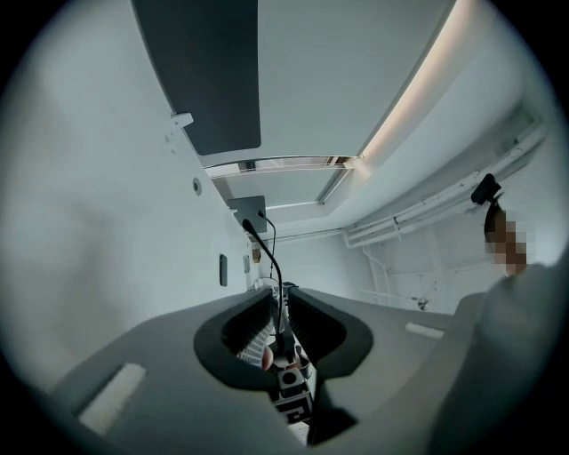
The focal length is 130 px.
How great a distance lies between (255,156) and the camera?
2.325 feet

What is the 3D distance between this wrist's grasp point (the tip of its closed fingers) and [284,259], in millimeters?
2679

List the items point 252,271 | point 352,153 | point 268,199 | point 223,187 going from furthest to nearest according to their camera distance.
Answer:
point 252,271
point 268,199
point 223,187
point 352,153

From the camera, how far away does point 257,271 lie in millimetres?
2051

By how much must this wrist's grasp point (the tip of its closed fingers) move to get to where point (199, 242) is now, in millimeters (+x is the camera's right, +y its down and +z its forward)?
(-282, 3, 295)

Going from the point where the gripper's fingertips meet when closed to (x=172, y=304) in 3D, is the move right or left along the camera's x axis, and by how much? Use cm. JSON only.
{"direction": "left", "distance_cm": 25.0}

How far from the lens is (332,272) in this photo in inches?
107.11

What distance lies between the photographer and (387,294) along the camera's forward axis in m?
2.03

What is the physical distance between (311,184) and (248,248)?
0.99 m

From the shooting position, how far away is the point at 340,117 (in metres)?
0.52

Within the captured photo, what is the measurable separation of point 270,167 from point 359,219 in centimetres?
212.2

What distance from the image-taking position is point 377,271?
2610mm

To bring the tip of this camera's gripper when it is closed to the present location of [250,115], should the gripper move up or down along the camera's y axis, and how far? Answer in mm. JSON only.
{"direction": "up", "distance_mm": 367}

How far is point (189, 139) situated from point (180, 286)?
432 mm

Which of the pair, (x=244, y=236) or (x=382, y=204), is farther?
(x=382, y=204)

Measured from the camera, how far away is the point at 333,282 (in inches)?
104.80

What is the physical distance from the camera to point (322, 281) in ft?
8.68

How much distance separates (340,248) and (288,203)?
206.0 cm

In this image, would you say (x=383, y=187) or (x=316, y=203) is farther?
(x=316, y=203)

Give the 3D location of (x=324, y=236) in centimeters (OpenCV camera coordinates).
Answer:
(95.1, 25.4, 289.6)

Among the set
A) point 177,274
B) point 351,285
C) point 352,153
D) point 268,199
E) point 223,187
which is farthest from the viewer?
point 351,285

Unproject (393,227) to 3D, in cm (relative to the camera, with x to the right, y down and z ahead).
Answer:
(169.3, 3.7, 167.3)

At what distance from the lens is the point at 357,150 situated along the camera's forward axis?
0.76 m

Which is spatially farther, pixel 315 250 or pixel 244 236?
pixel 315 250

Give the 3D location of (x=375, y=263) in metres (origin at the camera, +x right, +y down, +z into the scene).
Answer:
(2.181, 0.883, 2.659)

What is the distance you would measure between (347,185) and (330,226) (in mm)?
1297

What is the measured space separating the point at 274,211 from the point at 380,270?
2.86m
